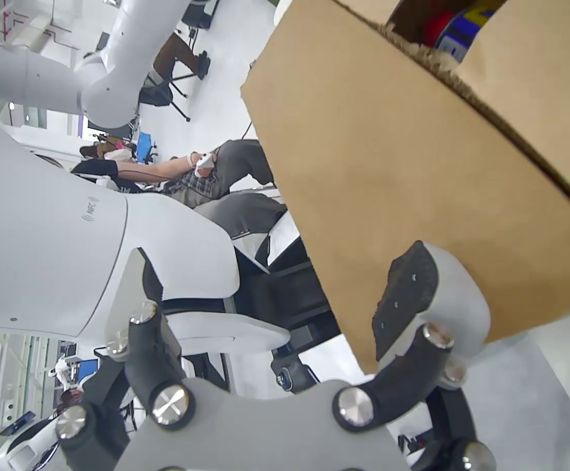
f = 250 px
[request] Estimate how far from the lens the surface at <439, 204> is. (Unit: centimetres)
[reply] 12.5 centimetres
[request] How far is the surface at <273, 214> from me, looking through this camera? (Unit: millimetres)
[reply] 901 millimetres
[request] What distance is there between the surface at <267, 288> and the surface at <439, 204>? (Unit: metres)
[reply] 0.628 metres
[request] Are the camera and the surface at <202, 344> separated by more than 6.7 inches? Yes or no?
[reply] Yes
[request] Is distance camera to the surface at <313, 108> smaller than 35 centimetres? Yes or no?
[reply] Yes
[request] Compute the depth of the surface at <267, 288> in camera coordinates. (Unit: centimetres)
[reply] 71.3 centimetres
